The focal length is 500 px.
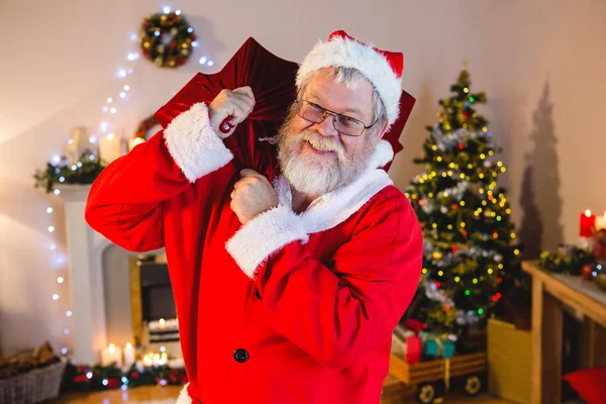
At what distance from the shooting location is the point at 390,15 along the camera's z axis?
382 centimetres

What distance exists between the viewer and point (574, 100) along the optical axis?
306 centimetres

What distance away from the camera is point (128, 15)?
3.47 metres

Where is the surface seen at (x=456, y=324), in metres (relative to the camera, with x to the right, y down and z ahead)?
(0.99, 0.79, 3.24)

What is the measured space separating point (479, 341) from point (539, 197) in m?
1.09

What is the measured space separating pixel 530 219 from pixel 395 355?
1.42 m

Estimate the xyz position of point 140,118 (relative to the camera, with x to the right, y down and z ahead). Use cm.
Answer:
(-116, -59, 358)

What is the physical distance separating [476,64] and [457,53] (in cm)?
18

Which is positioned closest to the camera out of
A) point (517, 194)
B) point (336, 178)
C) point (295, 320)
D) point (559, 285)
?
point (295, 320)

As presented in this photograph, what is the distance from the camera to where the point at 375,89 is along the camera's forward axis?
123 centimetres

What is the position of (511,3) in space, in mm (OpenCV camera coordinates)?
(1582, -1505, 3805)

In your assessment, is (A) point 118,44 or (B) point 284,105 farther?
(A) point 118,44

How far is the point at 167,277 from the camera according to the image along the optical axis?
368 centimetres

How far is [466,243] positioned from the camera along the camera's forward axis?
3.12 metres

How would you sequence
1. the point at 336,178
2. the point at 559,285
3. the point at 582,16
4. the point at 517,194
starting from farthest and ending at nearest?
the point at 517,194 > the point at 582,16 > the point at 559,285 > the point at 336,178

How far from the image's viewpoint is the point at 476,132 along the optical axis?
3.21m

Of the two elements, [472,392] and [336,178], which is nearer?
[336,178]

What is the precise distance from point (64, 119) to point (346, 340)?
3175 mm

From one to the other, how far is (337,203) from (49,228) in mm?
3047

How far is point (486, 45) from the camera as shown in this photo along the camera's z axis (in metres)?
3.92

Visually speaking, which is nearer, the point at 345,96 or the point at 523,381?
the point at 345,96

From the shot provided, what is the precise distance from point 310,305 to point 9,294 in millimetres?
3390

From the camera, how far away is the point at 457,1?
387 centimetres
